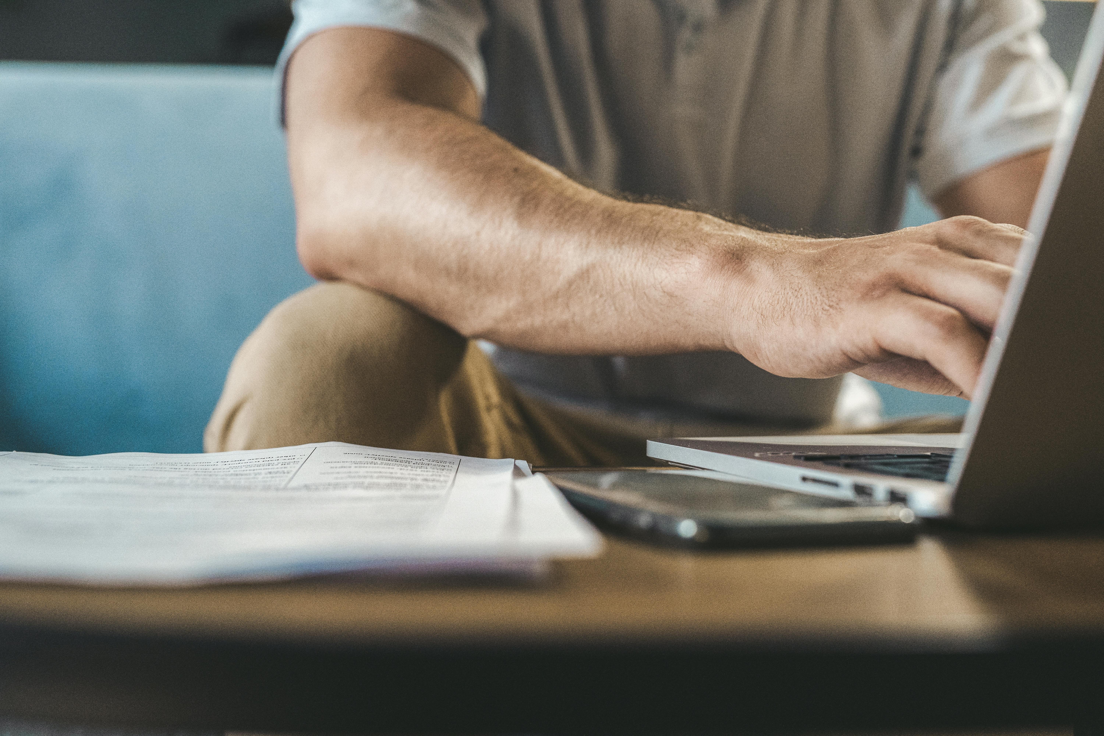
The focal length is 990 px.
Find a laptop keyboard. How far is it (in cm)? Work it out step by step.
Location: (889, 463)
Edges: (794, 457), (949, 467)
Apparent size = √((949 - 794)² + (467 - 457)²) = 155 px
Real size ≈ 8.5 cm
Depth = focal length · real size / apparent size = 990 · 8.5 / 155 = 54.3 cm
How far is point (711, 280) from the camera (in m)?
0.673
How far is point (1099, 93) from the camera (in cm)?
39.9
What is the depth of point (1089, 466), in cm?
45.5
